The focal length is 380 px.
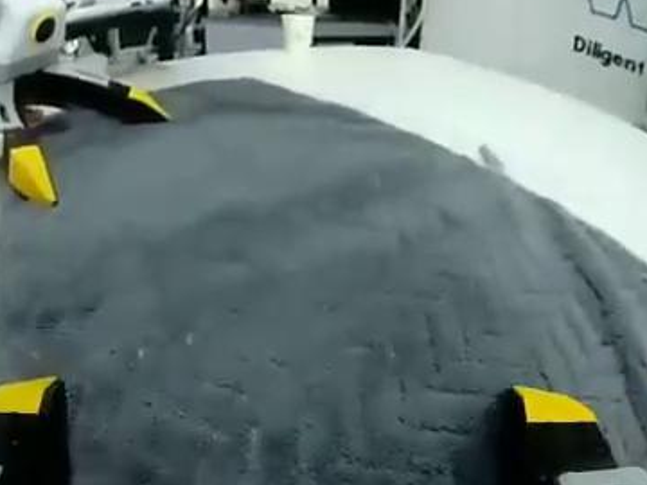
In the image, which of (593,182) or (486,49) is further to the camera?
(486,49)

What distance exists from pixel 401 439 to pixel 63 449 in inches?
4.03

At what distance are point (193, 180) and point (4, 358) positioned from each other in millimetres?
159

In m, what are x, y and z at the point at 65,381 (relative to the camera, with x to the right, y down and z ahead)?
(-0.089, 0.052, 0.106)

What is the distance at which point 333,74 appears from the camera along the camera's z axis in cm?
56.5

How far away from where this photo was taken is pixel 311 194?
0.740 ft

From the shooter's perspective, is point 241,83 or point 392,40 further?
point 392,40

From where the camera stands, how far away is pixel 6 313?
124 mm

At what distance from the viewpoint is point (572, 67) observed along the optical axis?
1.899 metres

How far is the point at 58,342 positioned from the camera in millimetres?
119

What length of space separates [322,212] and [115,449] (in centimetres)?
15.6

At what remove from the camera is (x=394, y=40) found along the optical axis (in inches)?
100.39

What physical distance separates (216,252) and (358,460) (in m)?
0.114

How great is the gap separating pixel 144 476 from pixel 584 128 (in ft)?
2.180

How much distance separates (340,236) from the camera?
0.634 feet

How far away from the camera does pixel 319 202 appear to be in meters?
0.218

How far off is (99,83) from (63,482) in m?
0.321

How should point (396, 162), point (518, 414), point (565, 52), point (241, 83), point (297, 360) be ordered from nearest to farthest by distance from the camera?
point (518, 414) < point (297, 360) < point (396, 162) < point (241, 83) < point (565, 52)

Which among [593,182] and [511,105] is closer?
[593,182]

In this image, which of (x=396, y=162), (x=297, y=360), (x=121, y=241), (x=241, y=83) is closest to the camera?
(x=297, y=360)

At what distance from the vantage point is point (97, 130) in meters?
0.302

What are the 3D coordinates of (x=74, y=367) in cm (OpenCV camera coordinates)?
(-8.9, 4.8, 11.2)

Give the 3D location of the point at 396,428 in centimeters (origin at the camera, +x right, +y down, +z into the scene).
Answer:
(2.5, 5.9, 11.0)
